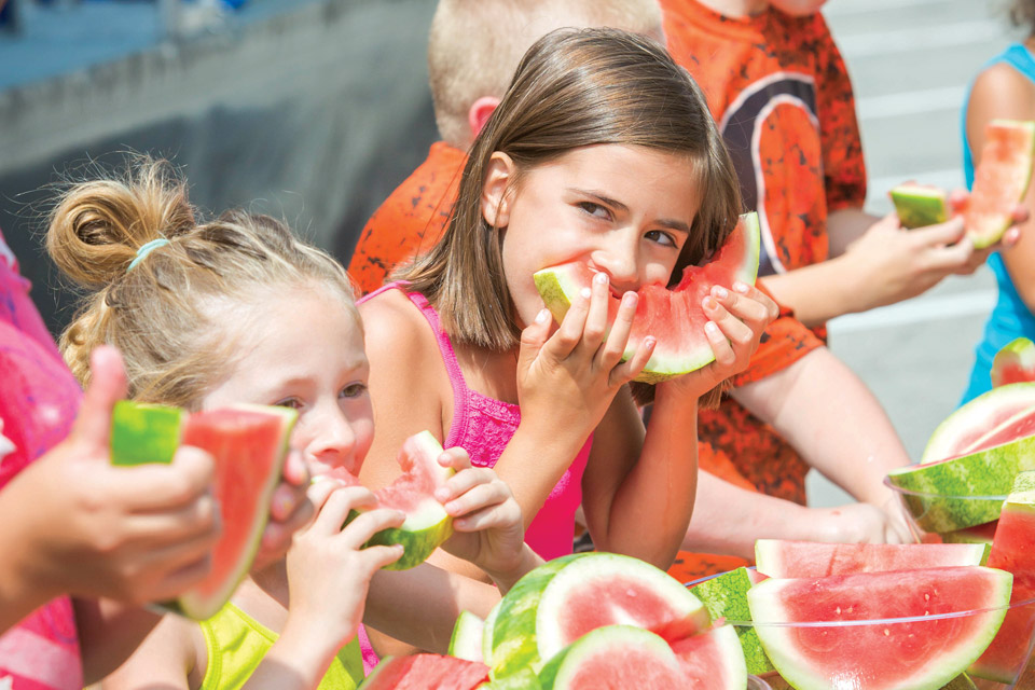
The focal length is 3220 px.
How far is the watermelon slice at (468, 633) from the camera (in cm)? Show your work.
Edge pixels: (466, 610), (466, 660)
True size ≈ 3.3 cm
Size in pixels = 660 - 610 = 50 px
Depth = focal length · true size / size in pixels = 3220 · 3.3 / 50 = 212.5 cm
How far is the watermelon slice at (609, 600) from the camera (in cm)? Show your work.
Edge pixels: (483, 656), (701, 602)
True size ≈ 14.7 cm
Size in pixels = √((701 - 483)² + (656 - 602)²) = 225 px
Depth = focal length · true size / size in pixels = 3220 · 14.7 / 225 = 210.4 cm
